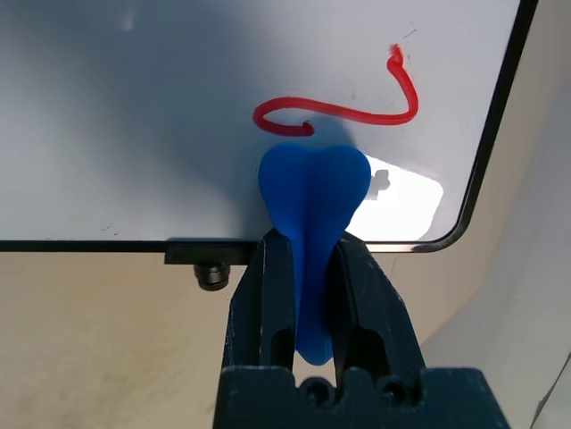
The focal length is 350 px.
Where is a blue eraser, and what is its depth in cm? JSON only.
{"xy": [314, 192], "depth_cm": 10.9}
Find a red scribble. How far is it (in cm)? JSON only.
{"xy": [339, 112], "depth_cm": 12.7}
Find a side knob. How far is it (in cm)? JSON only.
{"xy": [211, 275], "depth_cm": 15.0}
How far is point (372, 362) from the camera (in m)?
0.080
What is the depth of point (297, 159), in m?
0.109
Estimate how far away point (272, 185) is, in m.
0.110
